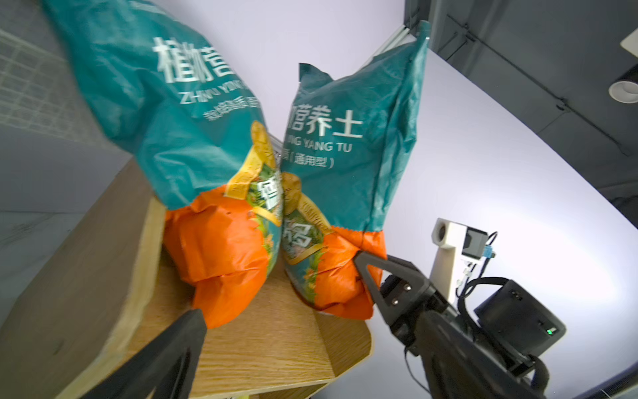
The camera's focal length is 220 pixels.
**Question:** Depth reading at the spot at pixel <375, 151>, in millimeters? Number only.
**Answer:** 227

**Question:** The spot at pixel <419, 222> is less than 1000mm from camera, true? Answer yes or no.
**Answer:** yes

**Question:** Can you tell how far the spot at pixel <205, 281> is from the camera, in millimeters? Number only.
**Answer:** 190

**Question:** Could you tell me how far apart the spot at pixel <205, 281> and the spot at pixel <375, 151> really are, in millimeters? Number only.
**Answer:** 194

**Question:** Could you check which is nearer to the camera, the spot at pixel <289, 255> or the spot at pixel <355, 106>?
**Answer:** spot at pixel <355, 106>

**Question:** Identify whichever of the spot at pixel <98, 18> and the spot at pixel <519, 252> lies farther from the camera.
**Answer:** spot at pixel <519, 252>

